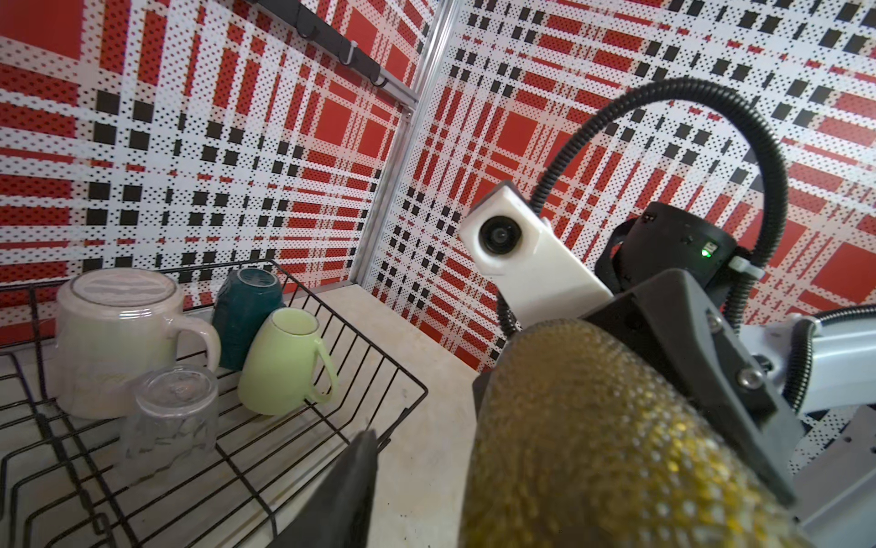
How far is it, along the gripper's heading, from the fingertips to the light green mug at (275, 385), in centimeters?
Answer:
Approximately 21.2 centimeters.
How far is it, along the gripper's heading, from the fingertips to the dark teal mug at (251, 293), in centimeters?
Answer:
Approximately 27.6 centimeters.
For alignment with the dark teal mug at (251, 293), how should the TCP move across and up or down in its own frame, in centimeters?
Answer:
The gripper should go 24.0 centimeters left and 11.0 centimeters down.
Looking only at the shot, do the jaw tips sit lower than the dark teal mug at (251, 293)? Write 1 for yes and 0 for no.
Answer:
1.
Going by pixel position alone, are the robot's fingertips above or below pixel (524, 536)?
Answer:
In the picture, the robot's fingertips are above pixel (524, 536).
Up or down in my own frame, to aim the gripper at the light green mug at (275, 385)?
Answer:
It's down.
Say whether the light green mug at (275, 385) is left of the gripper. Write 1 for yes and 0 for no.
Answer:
1
